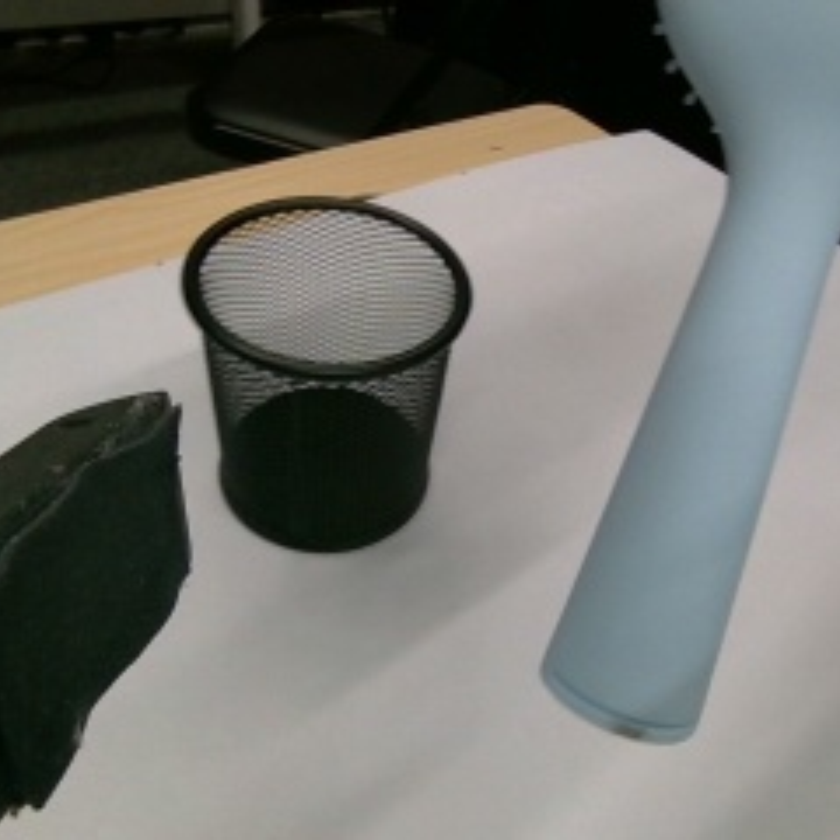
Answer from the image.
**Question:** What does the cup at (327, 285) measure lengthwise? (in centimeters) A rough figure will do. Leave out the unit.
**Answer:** 13

